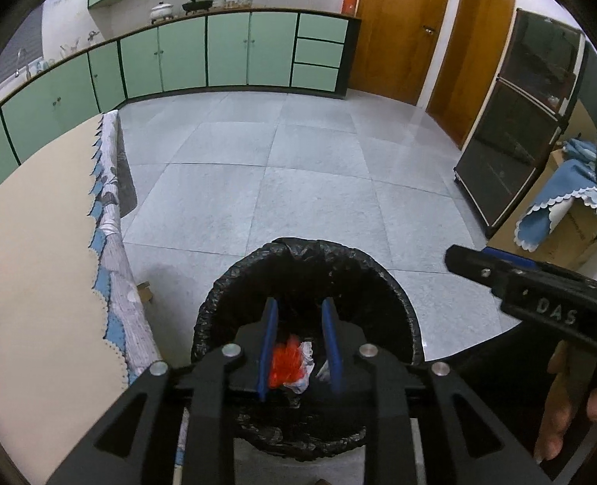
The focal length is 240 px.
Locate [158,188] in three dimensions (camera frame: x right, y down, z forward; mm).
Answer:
(-602, -235, 888)

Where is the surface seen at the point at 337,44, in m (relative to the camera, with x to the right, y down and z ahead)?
(0.294, -1.529, 1.356)

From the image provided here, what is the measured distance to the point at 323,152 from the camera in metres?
1.154

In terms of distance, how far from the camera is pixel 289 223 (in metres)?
0.830

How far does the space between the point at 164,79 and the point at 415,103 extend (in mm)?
2592

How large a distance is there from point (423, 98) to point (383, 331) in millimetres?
2705

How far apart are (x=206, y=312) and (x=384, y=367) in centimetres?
29.7

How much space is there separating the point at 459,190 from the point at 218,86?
1.992 metres

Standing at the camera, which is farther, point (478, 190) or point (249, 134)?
point (249, 134)

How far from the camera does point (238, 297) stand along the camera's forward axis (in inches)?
14.87

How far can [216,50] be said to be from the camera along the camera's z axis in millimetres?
1386

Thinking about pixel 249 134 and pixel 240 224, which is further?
pixel 249 134

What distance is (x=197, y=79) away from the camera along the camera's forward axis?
158.6 centimetres

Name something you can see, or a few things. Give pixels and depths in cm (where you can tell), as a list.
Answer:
- dark cabinet [521,121]
- black bag [236,280]: 35.8 cm
- table [37,241]
- red plastic bag [284,361]

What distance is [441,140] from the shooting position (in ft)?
5.219

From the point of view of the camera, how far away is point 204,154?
1058 mm

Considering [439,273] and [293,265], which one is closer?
[293,265]

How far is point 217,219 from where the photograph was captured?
81.2 centimetres
